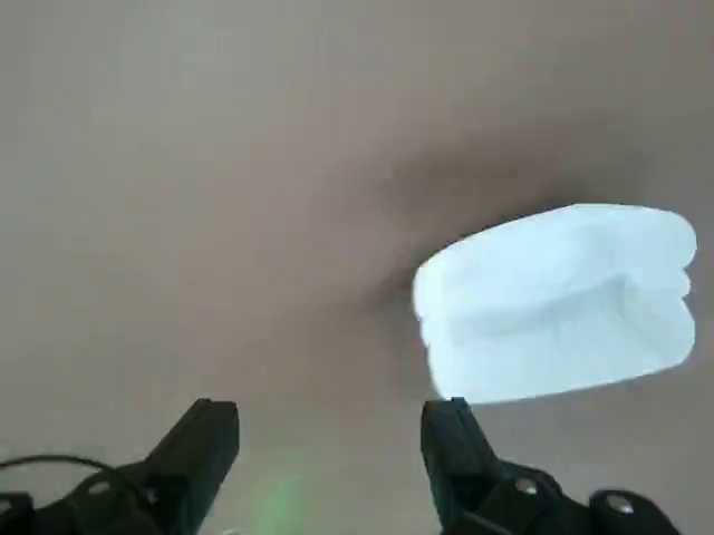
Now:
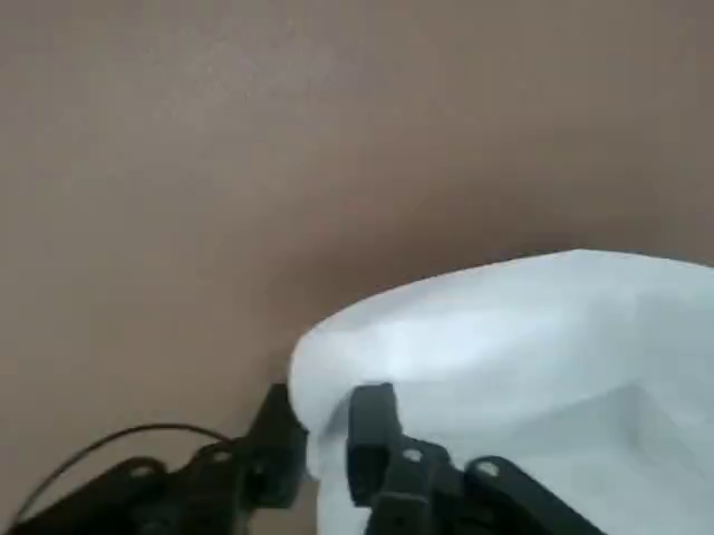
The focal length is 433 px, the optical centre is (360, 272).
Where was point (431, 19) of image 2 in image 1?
[491, 59]
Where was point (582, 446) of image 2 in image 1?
[592, 317]
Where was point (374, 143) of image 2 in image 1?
[456, 142]
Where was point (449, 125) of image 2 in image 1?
[504, 126]
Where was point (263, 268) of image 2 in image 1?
[387, 226]
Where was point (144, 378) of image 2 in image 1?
[313, 301]
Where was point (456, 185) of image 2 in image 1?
[510, 163]
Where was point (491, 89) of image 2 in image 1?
[532, 100]
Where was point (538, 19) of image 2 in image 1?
[562, 51]
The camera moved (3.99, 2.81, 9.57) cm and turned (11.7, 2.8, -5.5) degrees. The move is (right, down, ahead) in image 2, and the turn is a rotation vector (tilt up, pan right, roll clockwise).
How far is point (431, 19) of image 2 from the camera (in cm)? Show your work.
Match in image 1: (491, 59)
Lens distortion: small
Corrected for the turn = (491, 59) rotated by (-11.7, -2.8, 5.5) degrees = (474, 173)
Parallax in y = 173 - 19 = 154 px
Pixels from centre = 173 - 272 = -99 px
Depth = (focal length * move down - pixels from centre * move ahead) / parallax = (433 * 2.81 - (-99) * 9.57) / 154 = (1216.73 - (-947.43)) / 154 = 2164.16 / 154 = 14.1 cm
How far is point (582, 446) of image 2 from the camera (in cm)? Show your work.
Match in image 1: (592, 317)
Lens distortion: small
Corrected for the turn = (592, 317) rotated by (-11.7, -2.8, 5.5) degrees = (566, 429)
Parallax in y = 429 - 446 = -17 px
Pixels from centre = 429 - 272 = 157 px
Depth = (focal length * move down - pixels from centre * move ahead) / parallax = (433 * 2.81 - 157 * 9.57) / (-17) = (1216.73 - 1502.49) / (-17) = -285.76 / (-17) = 16.8 cm
